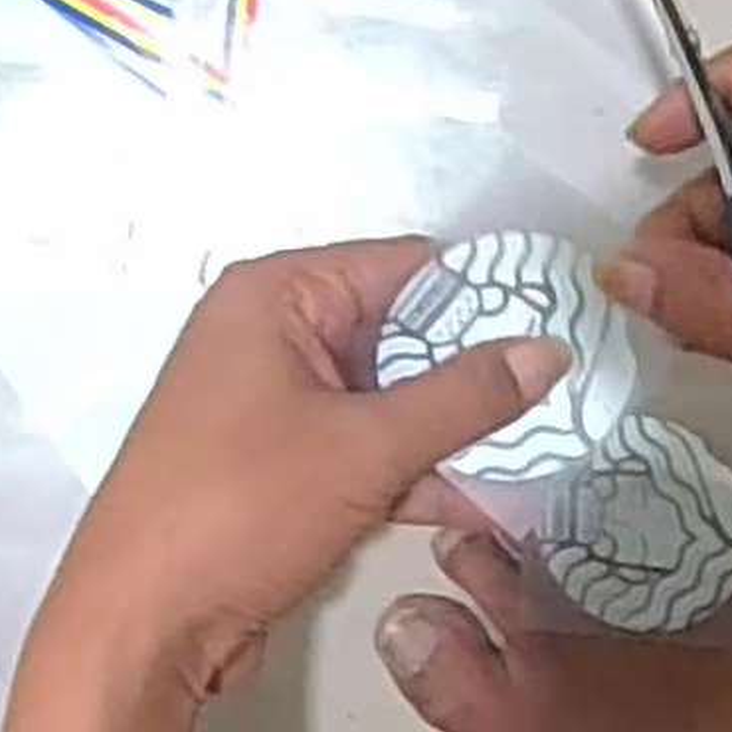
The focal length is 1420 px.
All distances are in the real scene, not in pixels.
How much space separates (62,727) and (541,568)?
0.660ft

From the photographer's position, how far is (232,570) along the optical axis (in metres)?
0.345

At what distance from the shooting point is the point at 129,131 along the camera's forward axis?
1.625 feet

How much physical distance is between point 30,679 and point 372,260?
140 millimetres

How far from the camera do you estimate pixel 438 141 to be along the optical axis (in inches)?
19.64

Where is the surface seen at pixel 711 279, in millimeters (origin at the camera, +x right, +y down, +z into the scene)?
(85, -22, 366)

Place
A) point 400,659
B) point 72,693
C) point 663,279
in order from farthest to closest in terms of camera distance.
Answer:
1. point 400,659
2. point 663,279
3. point 72,693

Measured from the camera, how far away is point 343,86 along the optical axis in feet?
1.633

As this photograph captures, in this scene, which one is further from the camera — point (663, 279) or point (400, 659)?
point (400, 659)

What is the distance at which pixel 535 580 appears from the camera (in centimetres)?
48.1

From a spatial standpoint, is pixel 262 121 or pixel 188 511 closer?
pixel 188 511

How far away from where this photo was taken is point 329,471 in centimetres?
35.7

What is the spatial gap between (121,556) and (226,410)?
4.4 cm

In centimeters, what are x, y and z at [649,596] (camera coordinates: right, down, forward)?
(9.0, 7.3, 48.5)

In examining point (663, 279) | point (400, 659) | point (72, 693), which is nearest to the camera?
point (72, 693)

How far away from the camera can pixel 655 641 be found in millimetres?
479

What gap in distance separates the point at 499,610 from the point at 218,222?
0.530 feet

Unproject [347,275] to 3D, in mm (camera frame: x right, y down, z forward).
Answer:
(-5, -24, 381)

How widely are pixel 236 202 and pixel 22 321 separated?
9.0cm

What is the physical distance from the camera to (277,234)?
50.4 cm

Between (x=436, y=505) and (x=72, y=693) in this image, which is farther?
(x=436, y=505)

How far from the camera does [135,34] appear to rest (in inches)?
19.38

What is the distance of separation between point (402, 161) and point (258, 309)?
15.3 cm
